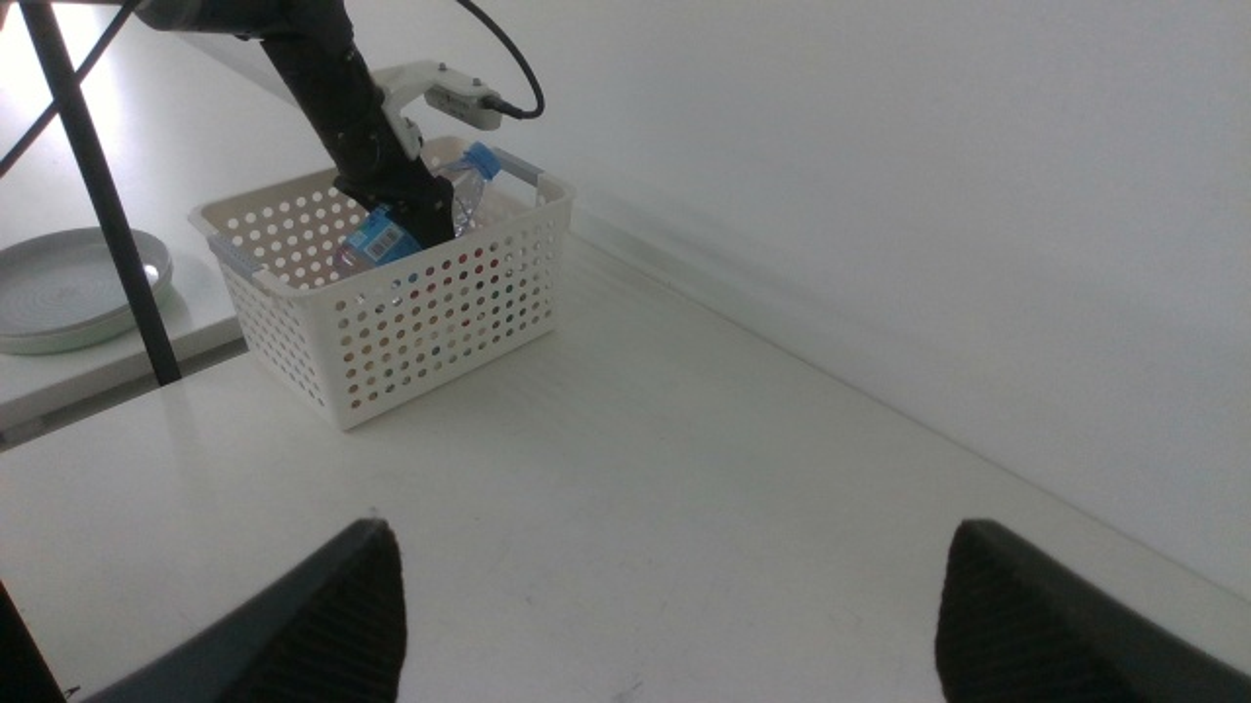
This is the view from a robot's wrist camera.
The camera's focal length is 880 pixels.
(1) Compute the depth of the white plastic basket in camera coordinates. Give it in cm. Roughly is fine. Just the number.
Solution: 67
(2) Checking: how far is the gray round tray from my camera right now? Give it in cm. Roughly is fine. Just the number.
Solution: 82
